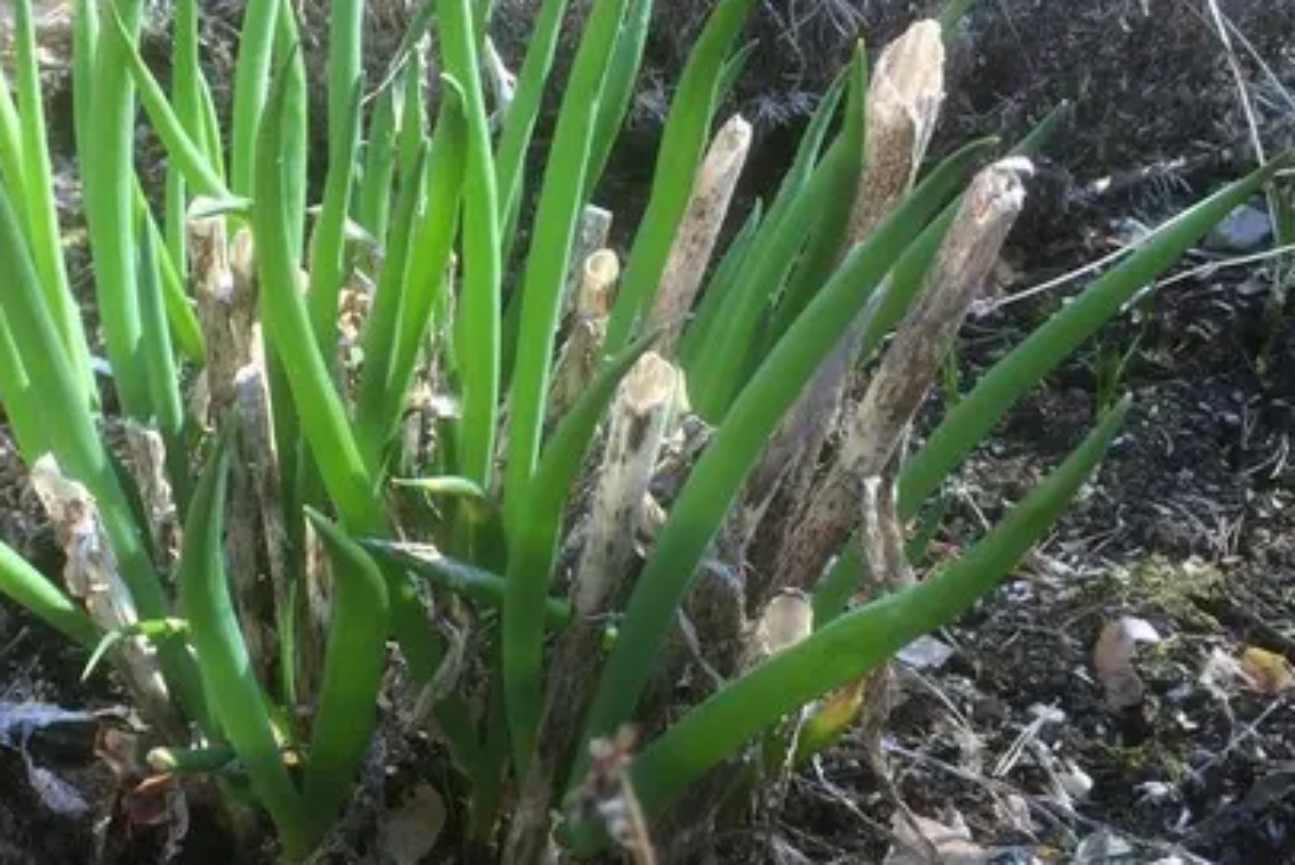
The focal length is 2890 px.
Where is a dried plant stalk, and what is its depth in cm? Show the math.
Pixel: (904, 371)
Opposite edges: (786, 585), (1019, 157)
Apparent size = sqrt((1019 - 786)^2 + (585 - 157)^2) = 487 px
Actual size: about 11.7 cm
Depth = focal length * actual size / apparent size = 2890 * 11.7 / 487 = 69.4 cm
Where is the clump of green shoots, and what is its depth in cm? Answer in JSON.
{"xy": [467, 375], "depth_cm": 70.9}
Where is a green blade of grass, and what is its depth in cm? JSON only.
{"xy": [480, 164], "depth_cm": 68.4}
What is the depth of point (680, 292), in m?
0.754
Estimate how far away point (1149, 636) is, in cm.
91.2
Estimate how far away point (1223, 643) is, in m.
0.918
